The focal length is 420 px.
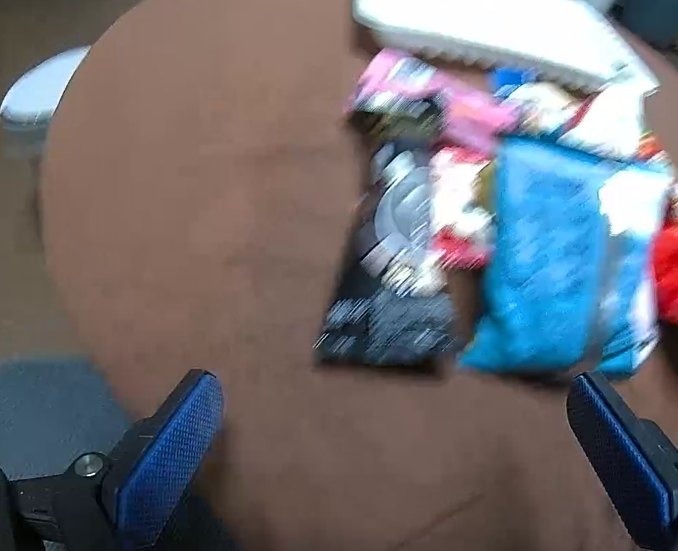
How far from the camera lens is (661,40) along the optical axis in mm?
1445

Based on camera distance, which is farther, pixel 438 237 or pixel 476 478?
pixel 438 237

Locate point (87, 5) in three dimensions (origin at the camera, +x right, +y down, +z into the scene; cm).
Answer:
(-111.8, -109.9, 127.7)

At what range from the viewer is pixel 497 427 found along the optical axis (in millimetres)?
168

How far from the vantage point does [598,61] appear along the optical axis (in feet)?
1.125

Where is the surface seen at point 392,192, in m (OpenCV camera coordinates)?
(0.025, -0.039, 0.196)

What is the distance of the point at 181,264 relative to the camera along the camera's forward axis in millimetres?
198

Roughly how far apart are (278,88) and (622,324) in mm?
259

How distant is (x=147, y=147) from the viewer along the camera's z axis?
23.8cm

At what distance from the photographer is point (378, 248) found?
0.183 metres

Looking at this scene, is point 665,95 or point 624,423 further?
point 665,95

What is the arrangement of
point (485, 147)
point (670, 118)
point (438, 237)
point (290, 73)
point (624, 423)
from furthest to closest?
point (670, 118)
point (290, 73)
point (485, 147)
point (438, 237)
point (624, 423)

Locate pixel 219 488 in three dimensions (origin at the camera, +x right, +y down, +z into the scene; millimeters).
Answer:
(-50, 85, 149)

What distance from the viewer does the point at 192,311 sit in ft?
0.612

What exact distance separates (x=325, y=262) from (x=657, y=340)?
196 mm

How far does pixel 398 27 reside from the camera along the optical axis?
28.3 centimetres

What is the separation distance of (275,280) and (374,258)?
4.9cm

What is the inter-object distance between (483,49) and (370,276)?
0.235 meters

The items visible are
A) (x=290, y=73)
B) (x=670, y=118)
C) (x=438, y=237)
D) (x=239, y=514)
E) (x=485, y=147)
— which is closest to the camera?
(x=239, y=514)

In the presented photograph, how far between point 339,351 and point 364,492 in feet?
0.194

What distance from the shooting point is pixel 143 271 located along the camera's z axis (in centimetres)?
19.4

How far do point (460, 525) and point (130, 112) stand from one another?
0.310 metres
